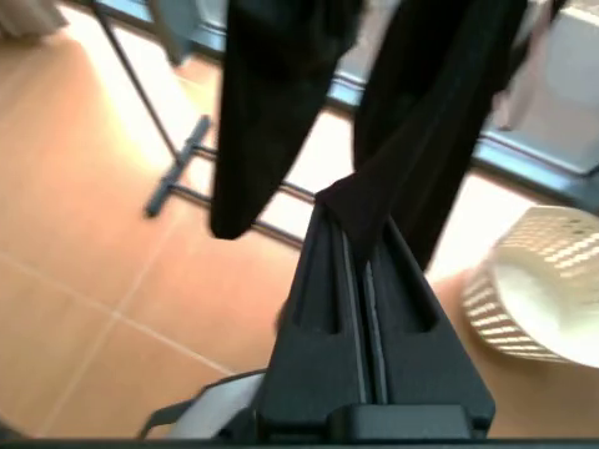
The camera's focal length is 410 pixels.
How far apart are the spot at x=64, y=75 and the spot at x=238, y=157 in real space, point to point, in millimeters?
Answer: It's about 1422 mm.
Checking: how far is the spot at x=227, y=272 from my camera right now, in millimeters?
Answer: The depth is 1275 mm.
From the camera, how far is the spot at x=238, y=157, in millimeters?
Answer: 500 mm, roughly.
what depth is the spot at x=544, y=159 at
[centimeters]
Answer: Estimated at 131.7 cm.
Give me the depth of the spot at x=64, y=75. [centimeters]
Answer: Approximately 155.8 cm.
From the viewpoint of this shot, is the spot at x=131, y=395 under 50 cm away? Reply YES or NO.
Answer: NO
